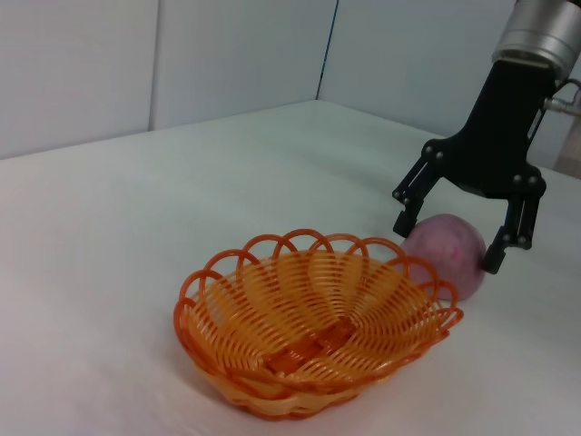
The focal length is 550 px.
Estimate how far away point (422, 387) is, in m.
0.30
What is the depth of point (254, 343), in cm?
29.9
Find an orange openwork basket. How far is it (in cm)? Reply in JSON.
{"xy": [313, 331], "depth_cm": 32.1}
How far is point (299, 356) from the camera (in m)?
0.30
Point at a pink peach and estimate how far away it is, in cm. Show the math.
Position in the image: (449, 260)
Edge pixels: (420, 222), (483, 277)
Size in the image = √((483 − 420)² + (277 − 222)²) = 84 px
Actual size ≈ 5.6 cm
Distance = focal length × actual size / size in the image = 550 × 5.6 / 84 = 36.7 cm
